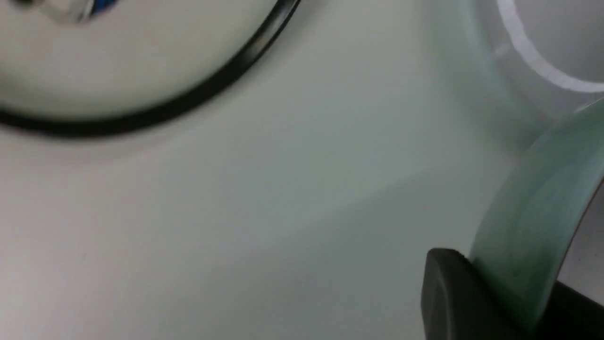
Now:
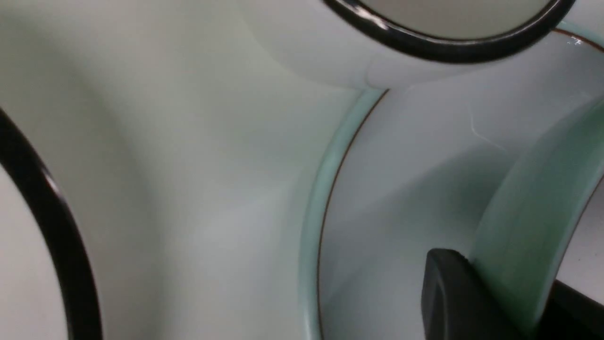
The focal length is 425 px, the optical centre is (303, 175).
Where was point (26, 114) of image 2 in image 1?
out of view
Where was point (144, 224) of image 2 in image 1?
out of view
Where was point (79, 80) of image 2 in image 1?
out of view
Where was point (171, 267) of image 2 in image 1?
out of view
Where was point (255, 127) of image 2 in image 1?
out of view
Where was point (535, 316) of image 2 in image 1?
on the gripper
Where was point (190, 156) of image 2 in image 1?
out of view
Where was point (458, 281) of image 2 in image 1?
on the gripper
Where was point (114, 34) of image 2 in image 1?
out of view
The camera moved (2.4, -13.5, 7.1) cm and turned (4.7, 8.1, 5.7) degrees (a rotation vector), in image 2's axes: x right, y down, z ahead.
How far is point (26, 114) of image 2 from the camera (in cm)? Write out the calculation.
In image 1: out of view, so can't triangulate
Depth by eye ≈ 11.8 cm
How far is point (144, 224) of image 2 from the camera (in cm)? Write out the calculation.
In image 1: out of view, so can't triangulate
Depth by eye ≈ 12.6 cm
